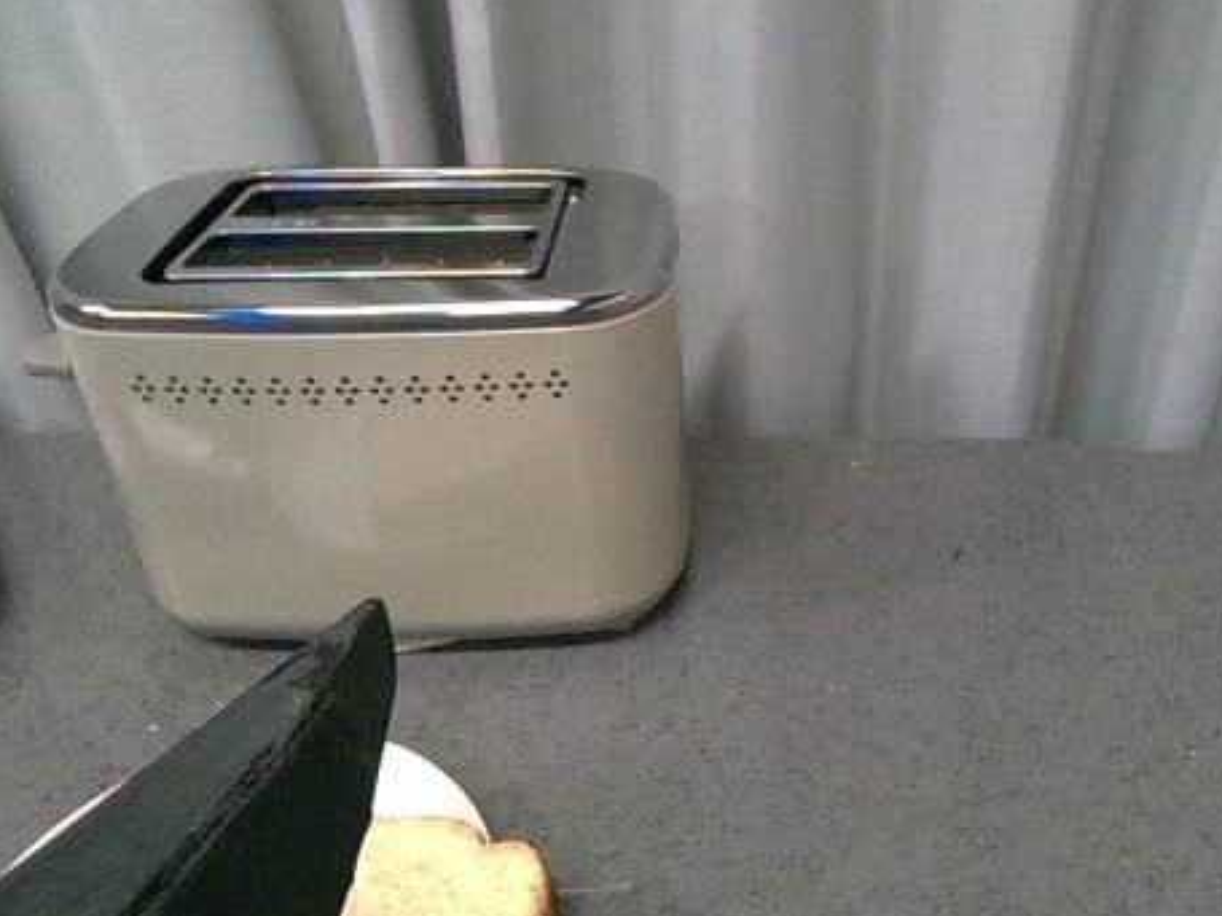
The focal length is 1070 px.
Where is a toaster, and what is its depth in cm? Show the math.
Location: (388, 404)
Edge pixels: (87, 406), (680, 406)
Size in pixels = 680 - 87 = 593 px
Actual size: about 23.7 cm
Depth = focal length * actual size / size in pixels = 1070 * 23.7 / 593 = 42.8 cm
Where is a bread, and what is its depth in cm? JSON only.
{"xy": [431, 914], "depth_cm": 35.0}
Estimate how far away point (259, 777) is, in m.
0.075
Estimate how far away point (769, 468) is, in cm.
62.2
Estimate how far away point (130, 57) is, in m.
0.530
